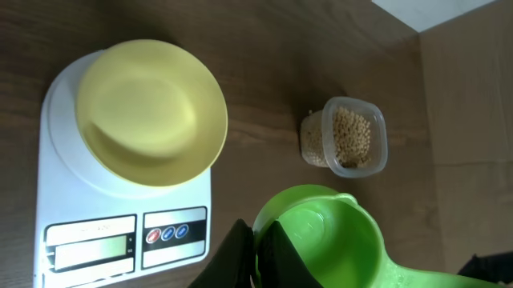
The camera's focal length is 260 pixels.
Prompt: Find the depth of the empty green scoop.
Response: The empty green scoop sits about 10.9cm away.

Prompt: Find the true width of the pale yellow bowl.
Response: It measures about 11.8cm.

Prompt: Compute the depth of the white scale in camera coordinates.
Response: Close to 21.5cm.

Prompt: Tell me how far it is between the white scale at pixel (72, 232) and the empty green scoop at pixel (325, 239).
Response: Best guess: 21.4cm.

